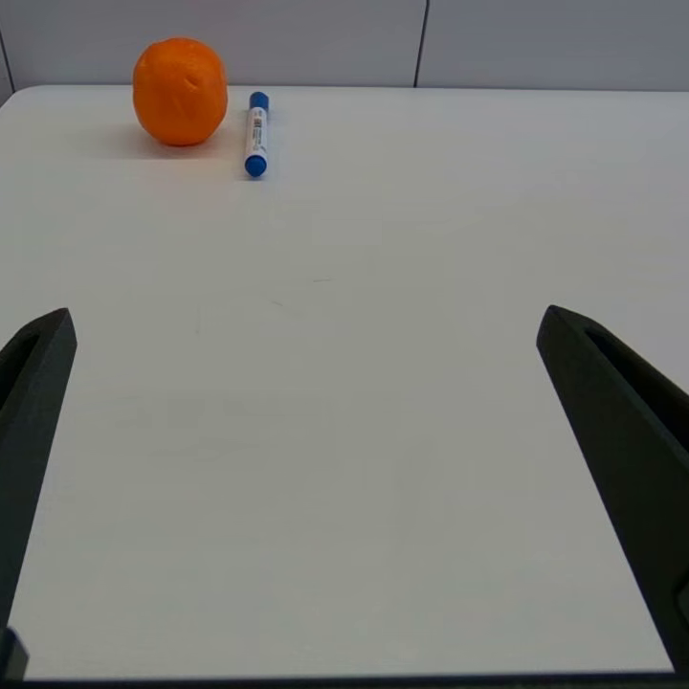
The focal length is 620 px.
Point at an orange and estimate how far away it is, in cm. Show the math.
Location: (180, 97)
Edges: (180, 37), (180, 144)
Apparent size = 144 − 37 = 107 px
True size ≈ 7.7 cm
Depth = focal length × true size ÷ apparent size = 620 × 7.7 ÷ 107 = 44.6 cm
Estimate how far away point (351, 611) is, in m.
0.206
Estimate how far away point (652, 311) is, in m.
0.334
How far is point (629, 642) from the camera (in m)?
0.198
